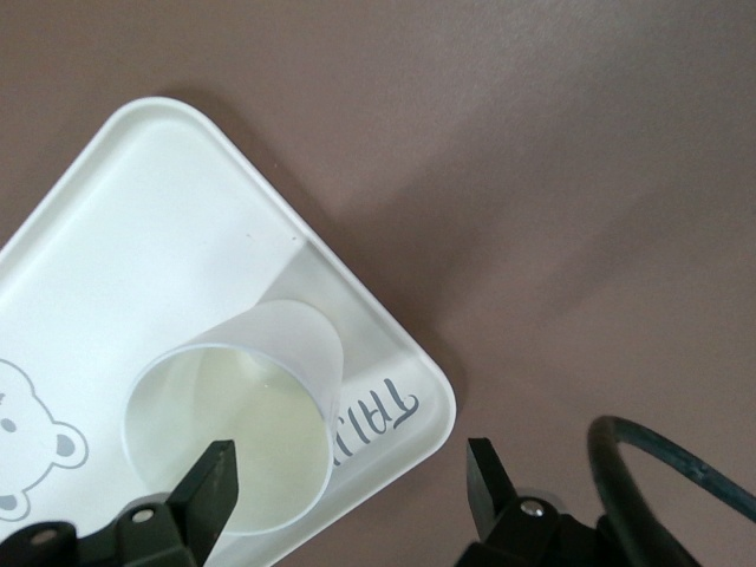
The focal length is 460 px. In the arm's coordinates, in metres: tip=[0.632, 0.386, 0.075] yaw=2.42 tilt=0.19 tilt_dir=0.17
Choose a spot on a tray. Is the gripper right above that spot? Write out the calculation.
Tray: pixel (155, 226)
Where the gripper would land: (375, 364)
Offset right in the image ~ -0.107 m
Offset up in the image ~ 0.071 m
Image right, in the arm's axes = (cos(yaw), sin(yaw)) = (cos(2.42), sin(2.42)) = (-0.751, 0.661)
Image up, in the arm's axes = (-sin(yaw), cos(yaw)) = (-0.661, -0.751)
Move = offset right * image right + offset up * image up = -0.107 * (-0.751, 0.661) + 0.071 * (-0.661, -0.751) = (0.033, -0.124) m
Goal = tip + move = (0.632, 0.386) + (0.033, -0.124) = (0.665, 0.262) m
Distance to move = sqrt(0.033**2 + (-0.124)**2) = 0.128 m
Lined up (within 0.02 m)? 0.128 >= 0.02, so no
